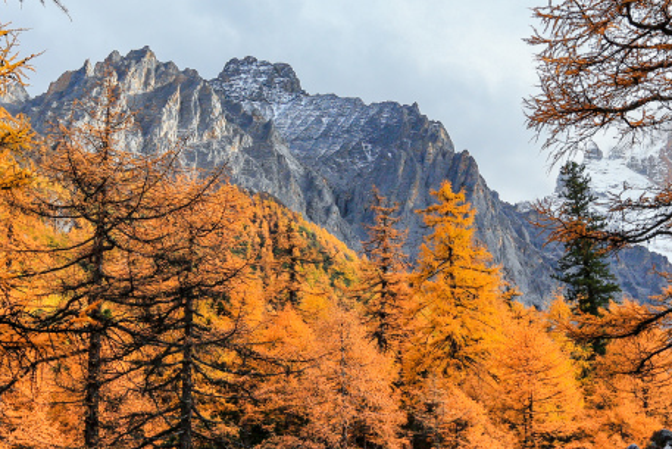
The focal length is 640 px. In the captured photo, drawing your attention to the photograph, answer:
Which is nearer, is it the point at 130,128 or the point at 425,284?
the point at 130,128

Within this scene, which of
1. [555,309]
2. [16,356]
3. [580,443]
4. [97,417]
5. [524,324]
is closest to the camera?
[16,356]

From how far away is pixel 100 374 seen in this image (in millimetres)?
13188

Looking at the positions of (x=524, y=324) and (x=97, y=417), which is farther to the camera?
(x=524, y=324)

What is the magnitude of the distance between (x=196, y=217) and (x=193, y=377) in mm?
4105

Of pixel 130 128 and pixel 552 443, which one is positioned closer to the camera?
pixel 130 128

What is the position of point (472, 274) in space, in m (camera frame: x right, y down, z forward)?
(5.90, 2.36, 28.57)

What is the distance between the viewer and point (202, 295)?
46.0 ft

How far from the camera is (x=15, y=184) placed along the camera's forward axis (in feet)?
16.7

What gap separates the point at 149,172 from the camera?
1376cm

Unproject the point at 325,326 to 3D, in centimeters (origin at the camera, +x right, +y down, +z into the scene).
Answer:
(-50, 443, 2699)

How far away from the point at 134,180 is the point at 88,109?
82.5 inches

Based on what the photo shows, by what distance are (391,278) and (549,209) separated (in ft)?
75.3

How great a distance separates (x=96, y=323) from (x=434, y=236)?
85.9 feet

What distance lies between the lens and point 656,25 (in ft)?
21.4

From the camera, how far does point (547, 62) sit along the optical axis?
945 cm

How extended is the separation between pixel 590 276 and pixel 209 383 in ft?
101

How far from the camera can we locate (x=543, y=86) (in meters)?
8.86

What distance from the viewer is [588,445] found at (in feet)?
81.5

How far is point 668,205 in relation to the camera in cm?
907

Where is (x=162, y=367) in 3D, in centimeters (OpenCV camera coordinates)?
(-391, 323, 1384)

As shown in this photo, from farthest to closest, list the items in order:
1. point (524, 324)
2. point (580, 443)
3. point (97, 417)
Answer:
point (524, 324), point (580, 443), point (97, 417)

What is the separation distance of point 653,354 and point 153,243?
983 centimetres
